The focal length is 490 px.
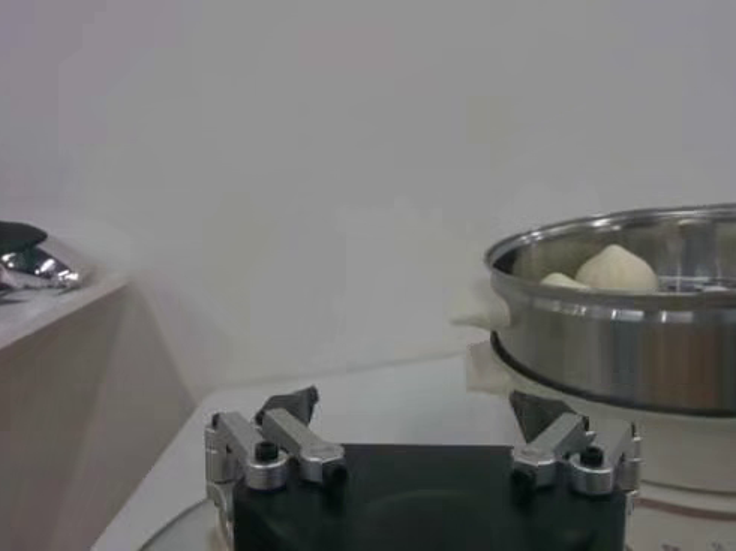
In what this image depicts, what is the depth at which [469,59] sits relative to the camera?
2.155 ft

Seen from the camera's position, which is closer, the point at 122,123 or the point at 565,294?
the point at 565,294

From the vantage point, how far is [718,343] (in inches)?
10.05

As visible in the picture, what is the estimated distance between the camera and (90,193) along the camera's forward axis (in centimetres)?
72.4

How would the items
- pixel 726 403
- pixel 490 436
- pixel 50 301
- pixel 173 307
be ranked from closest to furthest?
pixel 726 403 < pixel 490 436 < pixel 50 301 < pixel 173 307

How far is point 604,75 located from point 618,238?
29.9cm

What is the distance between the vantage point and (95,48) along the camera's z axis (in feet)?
2.211

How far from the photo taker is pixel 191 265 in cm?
74.5

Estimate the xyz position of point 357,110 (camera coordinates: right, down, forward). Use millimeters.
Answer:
(-13, -227, 679)

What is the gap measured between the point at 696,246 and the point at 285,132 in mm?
520

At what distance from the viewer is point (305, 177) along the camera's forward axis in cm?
70.5

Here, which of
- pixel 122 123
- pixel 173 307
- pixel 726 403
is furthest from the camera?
pixel 173 307

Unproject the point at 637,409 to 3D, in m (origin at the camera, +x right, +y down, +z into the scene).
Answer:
(0.162, 0.080, 0.285)

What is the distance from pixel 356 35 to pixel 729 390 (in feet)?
1.940

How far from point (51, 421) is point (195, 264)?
36.6 cm

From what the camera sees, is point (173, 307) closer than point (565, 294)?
No

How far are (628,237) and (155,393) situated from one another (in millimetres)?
715

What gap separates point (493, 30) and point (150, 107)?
47.7cm

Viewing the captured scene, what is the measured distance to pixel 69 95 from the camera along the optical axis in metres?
0.690

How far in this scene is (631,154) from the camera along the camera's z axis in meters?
0.680

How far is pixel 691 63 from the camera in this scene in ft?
2.123

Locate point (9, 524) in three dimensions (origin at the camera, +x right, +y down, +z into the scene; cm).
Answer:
(-61.0, 42.6, 86.9)
